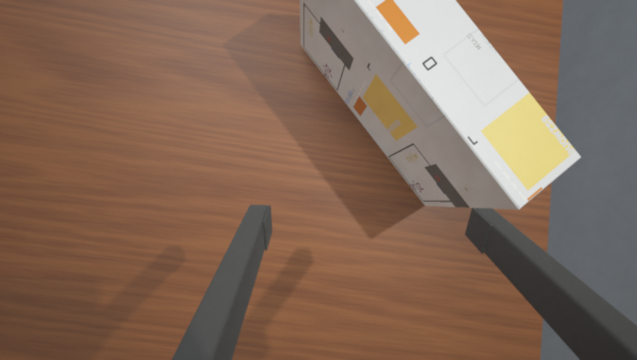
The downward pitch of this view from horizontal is 84°.
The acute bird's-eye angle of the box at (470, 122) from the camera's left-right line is 53°.
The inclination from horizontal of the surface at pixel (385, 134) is 90°.
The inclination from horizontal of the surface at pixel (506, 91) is 0°.
